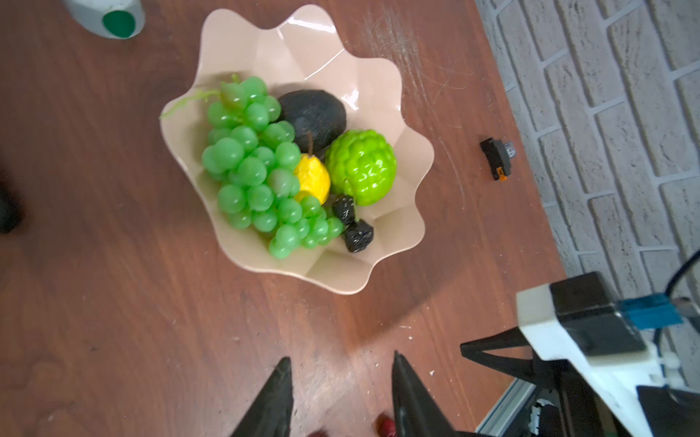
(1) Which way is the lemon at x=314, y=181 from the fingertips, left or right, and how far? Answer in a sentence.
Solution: Seen from the wrist camera, the lemon at x=314, y=181 is offset from the fingertips by 25 mm to the left.
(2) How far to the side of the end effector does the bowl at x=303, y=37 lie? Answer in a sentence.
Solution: The off-center distance of the bowl at x=303, y=37 from the gripper centerline is 40 mm to the left.
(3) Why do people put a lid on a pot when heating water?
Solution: A lid traps heat and steam, so the water boils faster.
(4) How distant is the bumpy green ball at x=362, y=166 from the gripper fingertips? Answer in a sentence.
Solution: Distance from the claw tips to the bumpy green ball at x=362, y=166 is estimated at 170 mm.
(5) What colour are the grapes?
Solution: Green
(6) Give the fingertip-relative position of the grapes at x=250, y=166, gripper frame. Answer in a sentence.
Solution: The arm brings its fingertips to the grapes at x=250, y=166 by translating the gripper 62 mm to the left, 46 mm up and 105 mm forward.
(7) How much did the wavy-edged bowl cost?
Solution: Can't tell from the photo
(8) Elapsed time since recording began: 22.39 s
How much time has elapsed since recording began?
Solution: 22.39 s
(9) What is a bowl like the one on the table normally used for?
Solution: Holding or serving food
